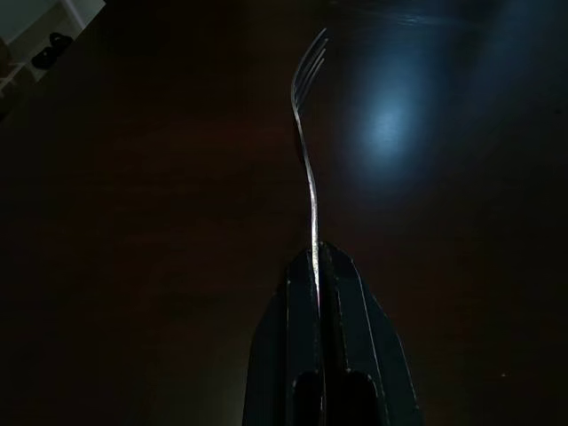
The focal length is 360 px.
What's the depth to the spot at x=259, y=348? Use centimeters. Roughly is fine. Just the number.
7

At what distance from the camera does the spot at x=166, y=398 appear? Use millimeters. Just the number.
139

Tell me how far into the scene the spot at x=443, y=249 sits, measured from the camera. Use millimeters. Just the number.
176

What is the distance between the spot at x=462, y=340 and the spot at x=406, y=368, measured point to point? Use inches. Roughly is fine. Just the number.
4

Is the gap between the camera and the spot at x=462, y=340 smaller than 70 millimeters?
no

